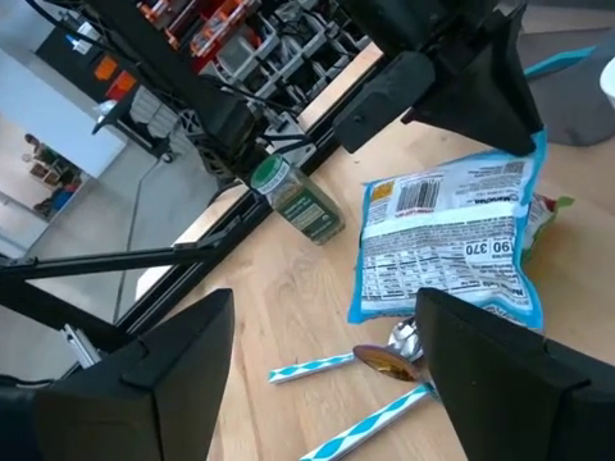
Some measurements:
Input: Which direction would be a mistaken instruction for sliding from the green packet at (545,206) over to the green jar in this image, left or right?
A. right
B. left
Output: A
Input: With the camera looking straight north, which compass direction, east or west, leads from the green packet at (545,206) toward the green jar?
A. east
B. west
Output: B
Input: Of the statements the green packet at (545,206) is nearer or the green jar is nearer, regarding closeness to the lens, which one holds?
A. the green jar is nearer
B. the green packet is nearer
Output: B
